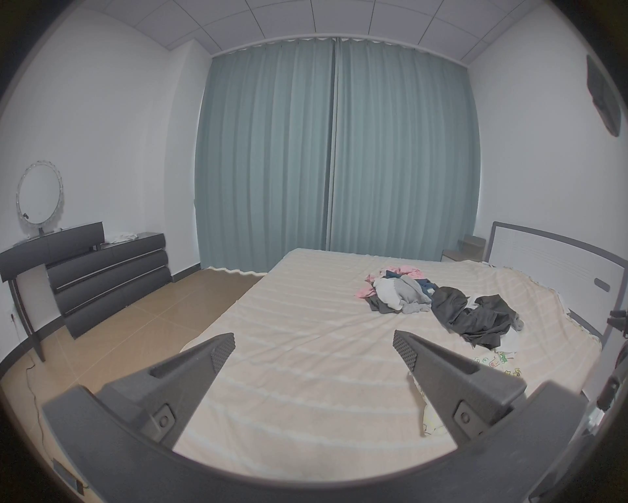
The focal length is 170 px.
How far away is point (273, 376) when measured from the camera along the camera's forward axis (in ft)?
1.103

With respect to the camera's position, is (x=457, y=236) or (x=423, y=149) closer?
(x=423, y=149)

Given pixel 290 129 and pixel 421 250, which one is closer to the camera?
pixel 290 129

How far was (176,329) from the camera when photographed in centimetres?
93.1

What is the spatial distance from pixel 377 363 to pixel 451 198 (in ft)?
6.334

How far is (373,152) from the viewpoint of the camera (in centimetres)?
146.3

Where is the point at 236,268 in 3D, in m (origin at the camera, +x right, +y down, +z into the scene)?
(-0.963, 0.204, 2.002)

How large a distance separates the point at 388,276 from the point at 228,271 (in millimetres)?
1910

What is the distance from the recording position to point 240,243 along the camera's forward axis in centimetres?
190.7

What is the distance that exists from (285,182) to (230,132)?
2.933ft

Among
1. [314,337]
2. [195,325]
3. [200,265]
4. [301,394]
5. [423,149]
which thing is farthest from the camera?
[200,265]

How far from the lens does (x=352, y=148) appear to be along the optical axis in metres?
1.475

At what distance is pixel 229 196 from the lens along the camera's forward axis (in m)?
1.743

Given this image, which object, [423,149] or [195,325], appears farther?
[423,149]

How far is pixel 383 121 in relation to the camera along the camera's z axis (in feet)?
4.484

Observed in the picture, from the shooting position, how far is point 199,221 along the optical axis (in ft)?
6.002

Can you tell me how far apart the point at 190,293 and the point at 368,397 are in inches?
69.44

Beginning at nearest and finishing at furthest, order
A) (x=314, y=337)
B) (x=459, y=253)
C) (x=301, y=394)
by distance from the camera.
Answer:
1. (x=301, y=394)
2. (x=314, y=337)
3. (x=459, y=253)

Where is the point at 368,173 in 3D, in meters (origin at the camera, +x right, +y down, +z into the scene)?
(0.537, -0.760, 1.525)

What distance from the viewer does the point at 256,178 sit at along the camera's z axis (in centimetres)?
167.0

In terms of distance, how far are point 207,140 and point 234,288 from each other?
1717 millimetres

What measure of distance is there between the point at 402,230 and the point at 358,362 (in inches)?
61.43

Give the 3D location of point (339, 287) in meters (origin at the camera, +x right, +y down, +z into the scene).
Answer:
(0.129, 0.181, 0.852)
